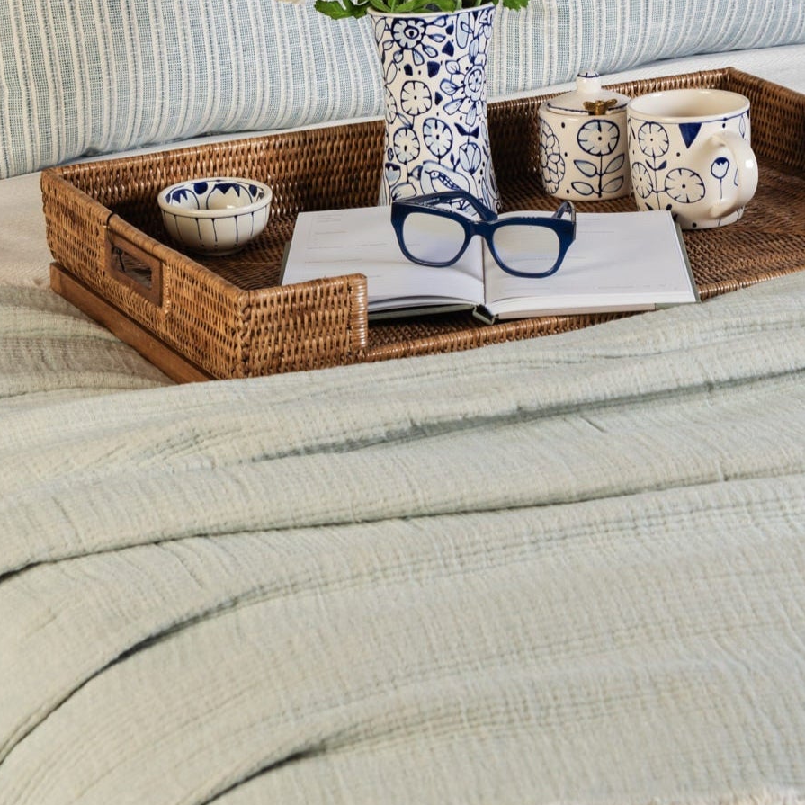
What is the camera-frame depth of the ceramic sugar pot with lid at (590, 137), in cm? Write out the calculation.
Edges: (584, 75), (584, 201)
True size across the view: about 10.8 cm
Size in pixels = 201 - 75 = 126 px
Focal length: about 3780 px
Distance = focal length * true size / size in pixels = 3780 * 10.8 / 126 = 324.0 cm
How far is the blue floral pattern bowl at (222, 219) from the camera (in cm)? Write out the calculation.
Edges: (157, 201), (271, 201)
True size across the view: about 9.5 cm
Size in pixels = 271 - 157 = 114 px
Distance = focal length * true size / size in pixels = 3780 * 9.5 / 114 = 315.0 cm
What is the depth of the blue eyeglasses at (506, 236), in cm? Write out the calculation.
Edges: (391, 220), (574, 239)
True size across the view: about 14.8 cm
Size in pixels = sqrt((574 - 391)^2 + (239 - 220)^2) = 184 px
Distance = focal length * true size / size in pixels = 3780 * 14.8 / 184 = 304.0 cm
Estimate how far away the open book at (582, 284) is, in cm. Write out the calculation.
Edges: (283, 261), (689, 263)
True size across the view: about 32.3 cm
Size in pixels = sqrt((689 - 283)^2 + (263 - 261)^2) = 406 px
Distance = focal length * true size / size in pixels = 3780 * 32.3 / 406 = 300.7 cm
